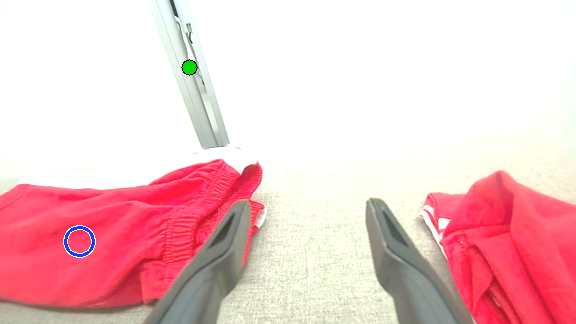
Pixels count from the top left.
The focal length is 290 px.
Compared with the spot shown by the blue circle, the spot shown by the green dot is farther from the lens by 42.8 cm.
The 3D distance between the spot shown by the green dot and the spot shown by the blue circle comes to 50.2 cm.
